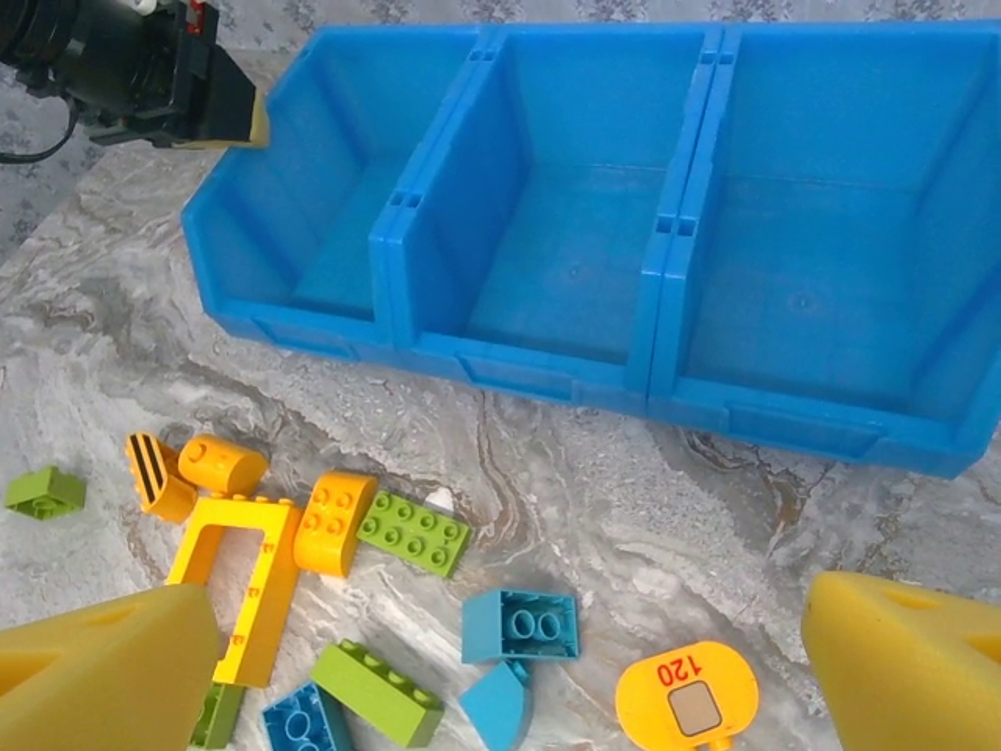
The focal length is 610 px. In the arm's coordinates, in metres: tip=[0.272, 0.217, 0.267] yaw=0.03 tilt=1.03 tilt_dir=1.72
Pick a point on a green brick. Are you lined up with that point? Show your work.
Green brick: at (409, 531)
Going straight down, the gripper lands at: (614, 720)
Error right in the image ≈ -0.107 m
Error up in the image ≈ 0.100 m
Image right, in the arm's axes = (cos(yaw), sin(yaw)) = (cos(0.03), sin(0.03)) = (1.000, 0.030)
Image up, in the arm's axes = (-sin(yaw), cos(yaw)) = (-0.030, 1.000)
Move = error right × image right + error up × image up = -0.107 × (1.000, 0.030) + 0.100 × (-0.030, 1.000) = (-0.110, 0.097) m
Goal = tip + move = (0.272, 0.217) + (-0.110, 0.097) = (0.162, 0.314) m
Distance to move = √((-0.110)² + 0.097²) = 0.147 m
Lined up (within 0.02 m)? 0.147 ≥ 0.02, so no
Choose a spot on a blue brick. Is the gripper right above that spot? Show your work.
Blue brick: at (304, 720)
Going straight down, the gripper lands at: (614, 720)
Error right in the image ≈ -0.158 m
Error up in the image ≈ 0.004 m
Image right, in the arm's axes = (cos(yaw), sin(yaw)) = (cos(0.03), sin(0.03)) = (1.000, 0.030)
Image up, in the arm's axes = (-sin(yaw), cos(yaw)) = (-0.030, 1.000)
Move = error right × image right + error up × image up = -0.158 × (1.000, 0.030) + 0.004 × (-0.030, 1.000) = (-0.158, -0.001) m
Goal = tip + move = (0.272, 0.217) + (-0.158, -0.001) = (0.114, 0.216) m
Distance to move = √((-0.158)² + (-0.001)²) = 0.158 m
Lined up (within 0.02 m)? 0.158 ≥ 0.02, so no
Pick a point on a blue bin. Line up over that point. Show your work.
Blue bin: at (724, 227)
Going straight down, the gripper lands at: (614, 720)
Error right in the image ≈ 0.113 m
Error up in the image ≈ 0.301 m
Image right, in the arm's axes = (cos(yaw), sin(yaw)) = (cos(0.03), sin(0.03)) = (1.000, 0.030)
Image up, in the arm's axes = (-sin(yaw), cos(yaw)) = (-0.030, 1.000)
Move = error right × image right + error up × image up = 0.113 × (1.000, 0.030) + 0.301 × (-0.030, 1.000) = (0.104, 0.304) m
Goal = tip + move = (0.272, 0.217) + (0.104, 0.304) = (0.376, 0.521) m
Distance to move = √(0.104² + 0.304²) = 0.321 m
Lined up before the move (within 0.02 m)? 0.321 ≥ 0.02, so no
